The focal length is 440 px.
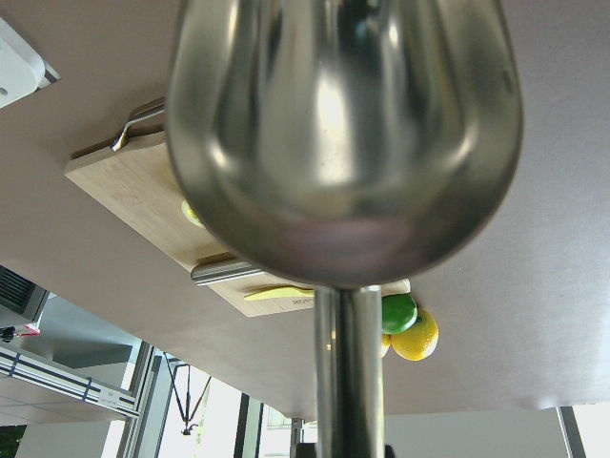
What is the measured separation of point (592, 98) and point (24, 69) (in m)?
0.414

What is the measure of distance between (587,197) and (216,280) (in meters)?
0.385

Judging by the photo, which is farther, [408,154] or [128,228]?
[128,228]

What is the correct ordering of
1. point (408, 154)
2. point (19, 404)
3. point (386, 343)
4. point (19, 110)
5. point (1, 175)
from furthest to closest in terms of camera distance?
point (19, 404) > point (386, 343) > point (1, 175) > point (19, 110) > point (408, 154)

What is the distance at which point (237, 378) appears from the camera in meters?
0.929

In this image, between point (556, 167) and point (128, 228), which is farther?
point (128, 228)

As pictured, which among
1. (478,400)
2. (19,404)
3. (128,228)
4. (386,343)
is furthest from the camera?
(19,404)

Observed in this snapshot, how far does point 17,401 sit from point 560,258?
58.14 inches

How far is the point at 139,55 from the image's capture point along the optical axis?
31.7 cm

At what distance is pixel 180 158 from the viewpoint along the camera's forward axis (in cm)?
11.3

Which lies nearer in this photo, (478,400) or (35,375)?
(478,400)

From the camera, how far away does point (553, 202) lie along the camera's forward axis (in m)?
0.422

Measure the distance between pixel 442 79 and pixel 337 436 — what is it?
0.082m

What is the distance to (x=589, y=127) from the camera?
1.140 feet

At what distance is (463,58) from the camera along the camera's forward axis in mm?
97

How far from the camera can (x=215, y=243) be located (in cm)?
48.1

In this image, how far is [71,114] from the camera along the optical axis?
36.5 centimetres

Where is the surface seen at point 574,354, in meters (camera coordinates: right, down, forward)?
(0.444, 0.210, 0.728)

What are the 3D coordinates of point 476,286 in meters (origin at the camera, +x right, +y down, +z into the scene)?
(0.215, 0.075, 0.559)

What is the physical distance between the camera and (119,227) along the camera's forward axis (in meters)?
0.493

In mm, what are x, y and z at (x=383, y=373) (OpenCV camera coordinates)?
(150, 283, 855)

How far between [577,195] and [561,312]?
26.2 cm

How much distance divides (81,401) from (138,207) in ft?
3.611
